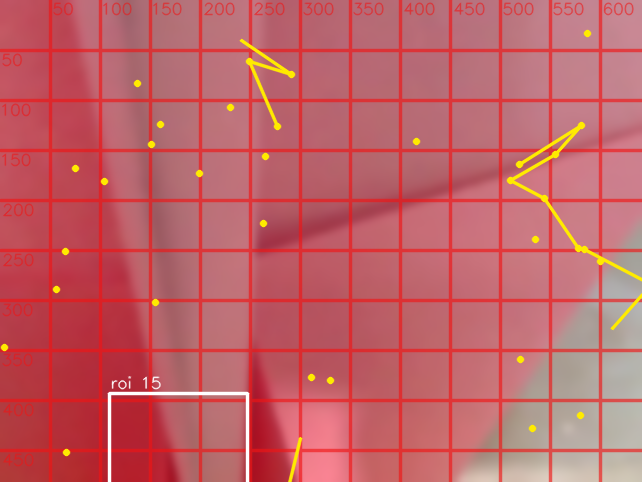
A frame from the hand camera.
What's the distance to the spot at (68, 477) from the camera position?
3.8 in
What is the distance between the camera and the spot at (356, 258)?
3.5 in
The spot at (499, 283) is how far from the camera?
3.6 in
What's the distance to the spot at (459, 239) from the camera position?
3.5 in
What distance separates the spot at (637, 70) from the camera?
3.4 in
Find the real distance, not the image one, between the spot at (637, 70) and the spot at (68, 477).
3.3 in
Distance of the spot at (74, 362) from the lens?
3.5 in
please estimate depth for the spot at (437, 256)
3.5 in
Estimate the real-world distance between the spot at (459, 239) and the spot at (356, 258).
0.5 in
